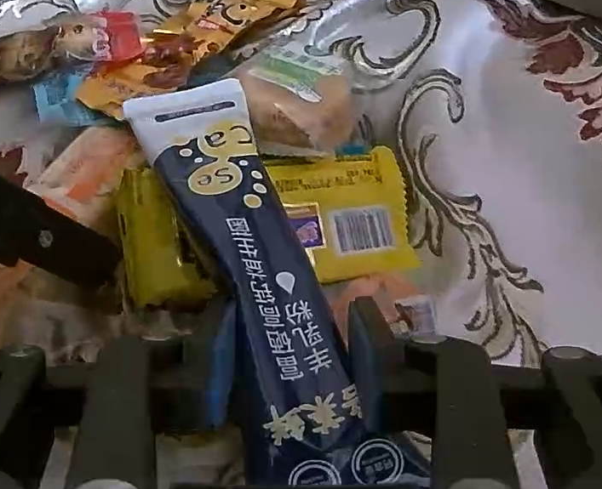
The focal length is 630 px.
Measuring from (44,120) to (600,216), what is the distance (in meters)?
0.244

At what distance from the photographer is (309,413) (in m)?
0.130

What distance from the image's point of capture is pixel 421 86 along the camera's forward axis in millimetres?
262

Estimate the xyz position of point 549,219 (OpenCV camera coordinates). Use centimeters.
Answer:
(9.8, -0.8, 23.8)

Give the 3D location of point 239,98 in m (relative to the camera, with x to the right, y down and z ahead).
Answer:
(-0.022, -0.052, 0.220)

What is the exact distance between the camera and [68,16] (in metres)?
0.309

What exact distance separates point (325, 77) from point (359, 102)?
3.3 centimetres

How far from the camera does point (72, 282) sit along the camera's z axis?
192mm

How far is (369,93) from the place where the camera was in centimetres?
26.6

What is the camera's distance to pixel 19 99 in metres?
0.282

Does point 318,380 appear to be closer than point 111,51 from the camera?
Yes

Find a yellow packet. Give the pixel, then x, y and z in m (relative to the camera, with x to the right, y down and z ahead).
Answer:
(347, 220), at (0.017, -0.009, 0.237)

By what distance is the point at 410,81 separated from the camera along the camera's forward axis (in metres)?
0.263

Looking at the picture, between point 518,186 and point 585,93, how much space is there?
0.182 feet

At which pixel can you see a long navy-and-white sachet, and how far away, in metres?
(262,254), 0.154 metres

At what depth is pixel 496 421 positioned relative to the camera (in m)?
0.074

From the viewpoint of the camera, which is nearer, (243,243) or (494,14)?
(243,243)

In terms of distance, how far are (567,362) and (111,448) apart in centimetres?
6.5

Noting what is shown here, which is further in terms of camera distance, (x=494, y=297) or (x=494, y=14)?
(x=494, y=14)
